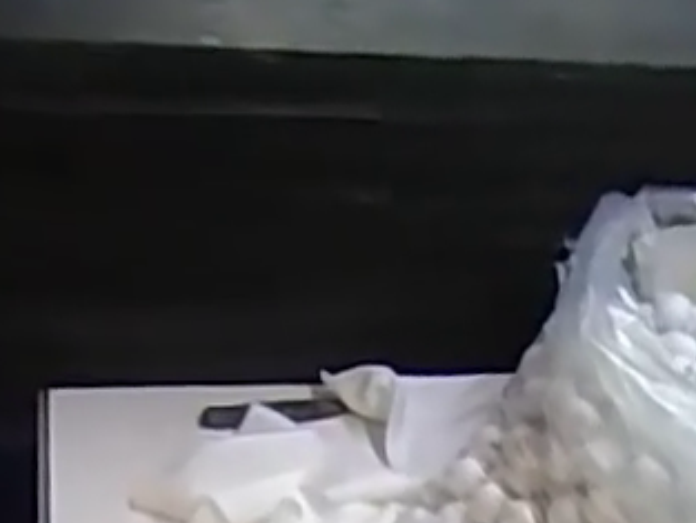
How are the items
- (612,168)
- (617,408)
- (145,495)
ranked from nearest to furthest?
1. (617,408)
2. (145,495)
3. (612,168)

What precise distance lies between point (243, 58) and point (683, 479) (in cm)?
24.1

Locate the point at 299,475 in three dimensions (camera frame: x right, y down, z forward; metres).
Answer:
(-0.020, 0.087, 0.559)

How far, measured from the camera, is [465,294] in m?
0.67

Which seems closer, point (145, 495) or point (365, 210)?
point (145, 495)

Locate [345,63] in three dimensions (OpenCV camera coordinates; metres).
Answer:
(-0.001, -0.080, 0.564)

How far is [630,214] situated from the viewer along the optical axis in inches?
23.56

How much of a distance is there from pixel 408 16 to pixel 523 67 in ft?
0.23

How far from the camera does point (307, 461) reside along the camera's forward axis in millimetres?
566

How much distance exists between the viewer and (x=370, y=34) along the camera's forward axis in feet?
2.08

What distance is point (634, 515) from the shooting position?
0.46 metres

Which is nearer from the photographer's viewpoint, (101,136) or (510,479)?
(510,479)

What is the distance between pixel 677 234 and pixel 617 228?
0.06m

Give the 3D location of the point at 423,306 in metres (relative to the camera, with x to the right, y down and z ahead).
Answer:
(0.038, 0.022, 0.685)

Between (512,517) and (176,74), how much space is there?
0.22 m

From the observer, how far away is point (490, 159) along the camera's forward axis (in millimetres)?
600

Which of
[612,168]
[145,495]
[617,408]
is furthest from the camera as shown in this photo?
[612,168]

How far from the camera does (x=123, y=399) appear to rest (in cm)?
62.7

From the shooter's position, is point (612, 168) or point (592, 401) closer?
point (592, 401)

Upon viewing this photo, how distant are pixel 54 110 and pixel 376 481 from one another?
0.644 feet

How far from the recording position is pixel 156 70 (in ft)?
1.85

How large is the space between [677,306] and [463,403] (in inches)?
4.34

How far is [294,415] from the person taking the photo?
2.030 feet
